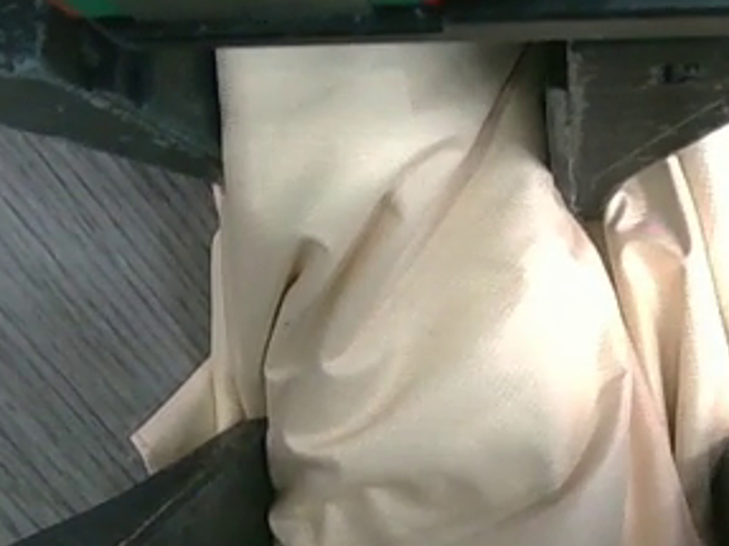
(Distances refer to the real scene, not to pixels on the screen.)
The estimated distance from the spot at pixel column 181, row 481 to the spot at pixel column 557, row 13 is 7.6 centimetres.
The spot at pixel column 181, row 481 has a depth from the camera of 12.3 centimetres.
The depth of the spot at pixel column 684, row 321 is 13.4 centimetres.
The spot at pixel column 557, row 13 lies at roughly 7.4 centimetres from the camera.
